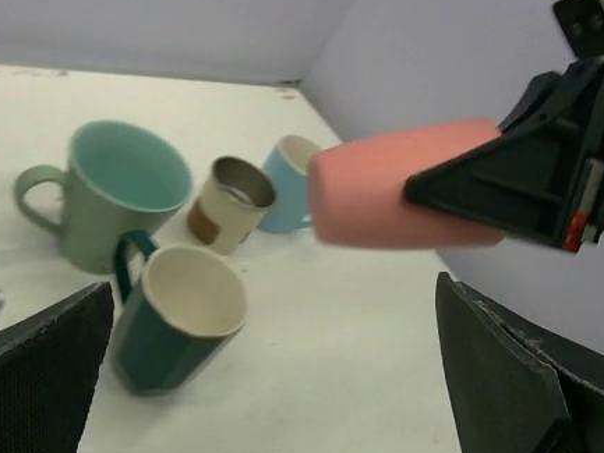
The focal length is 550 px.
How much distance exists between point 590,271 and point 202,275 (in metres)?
0.588

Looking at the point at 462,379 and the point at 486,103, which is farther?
the point at 486,103

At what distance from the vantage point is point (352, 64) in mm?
984

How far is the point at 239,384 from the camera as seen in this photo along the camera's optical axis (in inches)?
19.38

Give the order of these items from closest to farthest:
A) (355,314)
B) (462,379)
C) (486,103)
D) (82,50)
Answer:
(462,379) → (355,314) → (82,50) → (486,103)

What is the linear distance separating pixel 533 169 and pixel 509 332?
0.675 ft

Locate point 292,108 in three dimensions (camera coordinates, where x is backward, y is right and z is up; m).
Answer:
(-0.934, -0.017, 0.203)

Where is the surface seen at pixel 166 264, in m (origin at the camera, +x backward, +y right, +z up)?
(-0.407, -0.101, -0.028)

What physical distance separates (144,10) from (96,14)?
64 mm

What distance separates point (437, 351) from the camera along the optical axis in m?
0.681

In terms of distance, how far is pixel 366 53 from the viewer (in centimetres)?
96.1

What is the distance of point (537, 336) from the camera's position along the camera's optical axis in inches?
3.78

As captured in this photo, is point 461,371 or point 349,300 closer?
point 461,371

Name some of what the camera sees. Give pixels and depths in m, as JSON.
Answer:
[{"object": "light blue cup", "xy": [288, 177], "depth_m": 0.608}, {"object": "pink cup", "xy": [385, 190], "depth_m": 0.285}, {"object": "small grey-brown cup", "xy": [232, 202], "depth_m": 0.540}]

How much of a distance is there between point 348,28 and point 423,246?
0.772m

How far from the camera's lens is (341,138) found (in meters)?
1.016

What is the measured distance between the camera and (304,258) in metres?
0.666

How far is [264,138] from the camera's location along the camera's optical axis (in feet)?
2.662
